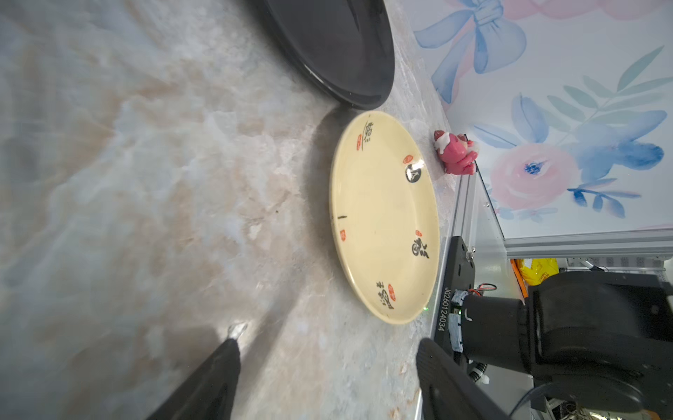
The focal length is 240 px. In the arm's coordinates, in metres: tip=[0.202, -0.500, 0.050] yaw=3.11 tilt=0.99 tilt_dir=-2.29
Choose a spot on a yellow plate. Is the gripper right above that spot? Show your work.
Yellow plate: pixel (382, 218)
Going straight down, the gripper lands at: (281, 331)
Offset right in the image: about 0.096 m
Offset up in the image: about 0.070 m
Image right, in the arm's axes = (cos(yaw), sin(yaw)) = (cos(3.11), sin(3.11)) = (-1.000, 0.032)
Image up, in the arm's axes = (-sin(yaw), cos(yaw)) = (-0.032, -1.000)
Move = offset right * image right + offset up * image up = 0.096 * (-1.000, 0.032) + 0.070 * (-0.032, -1.000) = (-0.098, -0.067) m
Goal = tip + move = (0.202, -0.500) + (-0.098, -0.067) = (0.104, -0.567) m
Length of the move = sqrt((-0.098)^2 + (-0.067)^2) = 0.119 m
Lined up (within 0.02 m)? 0.119 >= 0.02, so no
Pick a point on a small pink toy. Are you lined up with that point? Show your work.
Small pink toy: pixel (455, 152)
Going straight down, the gripper lands at: (281, 331)
Offset right in the image: about 0.225 m
Offset up in the image: about 0.164 m
Image right, in the arm's axes = (cos(yaw), sin(yaw)) = (cos(3.11), sin(3.11)) = (-1.000, 0.032)
Image up, in the arm's axes = (-sin(yaw), cos(yaw)) = (-0.032, -1.000)
Move = offset right * image right + offset up * image up = 0.225 * (-1.000, 0.032) + 0.164 * (-0.032, -1.000) = (-0.230, -0.157) m
Goal = tip + move = (0.202, -0.500) + (-0.230, -0.157) = (-0.028, -0.657) m
Length of the move = sqrt((-0.230)^2 + (-0.157)^2) = 0.278 m
Lined up (within 0.02 m)? 0.278 >= 0.02, so no
